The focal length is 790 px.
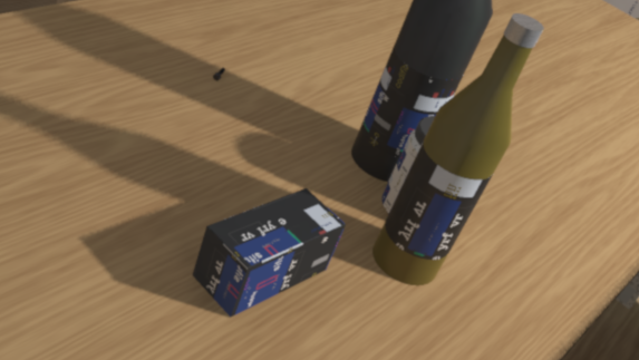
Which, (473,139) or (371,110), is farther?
(371,110)

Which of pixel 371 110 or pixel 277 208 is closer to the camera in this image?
pixel 277 208

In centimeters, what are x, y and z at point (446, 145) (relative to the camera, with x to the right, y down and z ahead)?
(12.0, -3.3, 75.1)

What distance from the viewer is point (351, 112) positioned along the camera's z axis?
3.570 ft

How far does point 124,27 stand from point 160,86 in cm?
14.1

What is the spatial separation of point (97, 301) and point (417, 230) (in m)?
0.320

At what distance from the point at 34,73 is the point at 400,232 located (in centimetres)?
47.6

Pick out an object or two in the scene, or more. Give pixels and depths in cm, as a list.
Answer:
- bottle (455, 164): 75.3 cm
- box (267, 250): 72.2 cm

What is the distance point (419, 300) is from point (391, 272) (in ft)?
0.135

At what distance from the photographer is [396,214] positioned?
2.699 feet

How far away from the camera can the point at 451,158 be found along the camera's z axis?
2.470 ft

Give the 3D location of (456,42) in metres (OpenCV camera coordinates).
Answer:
(0.150, -0.149, 0.867)

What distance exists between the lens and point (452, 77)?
0.899 metres

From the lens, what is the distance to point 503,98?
2.395ft

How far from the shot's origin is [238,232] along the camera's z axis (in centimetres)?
72.8

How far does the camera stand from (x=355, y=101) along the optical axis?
111.2 cm

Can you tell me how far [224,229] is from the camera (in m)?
0.726

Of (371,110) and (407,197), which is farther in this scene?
(371,110)
